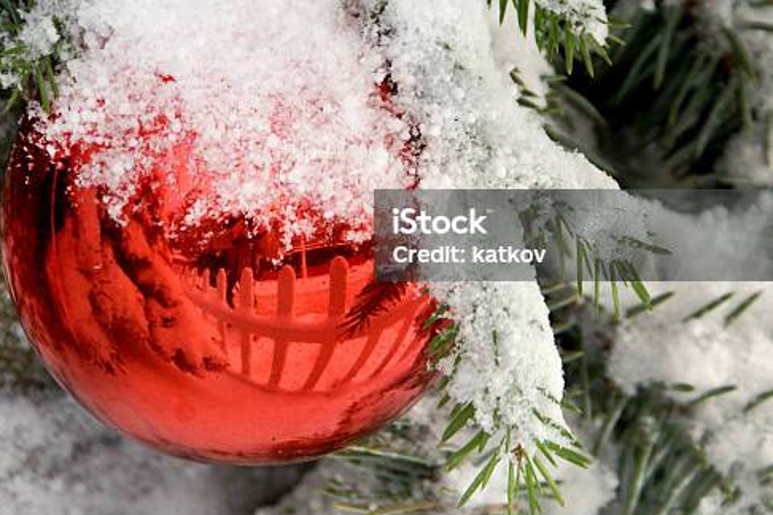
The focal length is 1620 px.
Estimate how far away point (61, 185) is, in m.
0.255
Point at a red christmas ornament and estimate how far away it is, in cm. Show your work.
Position in the image: (205, 313)
Edge pixels: (2, 231), (412, 399)
Apparent size = √((412 − 2)² + (399 − 231)²) = 443 px
Physical size ≈ 7.0 cm
Depth = focal length × physical size / apparent size = 1620 × 7.0 / 443 = 25.6 cm
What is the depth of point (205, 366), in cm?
25.6
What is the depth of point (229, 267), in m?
0.246
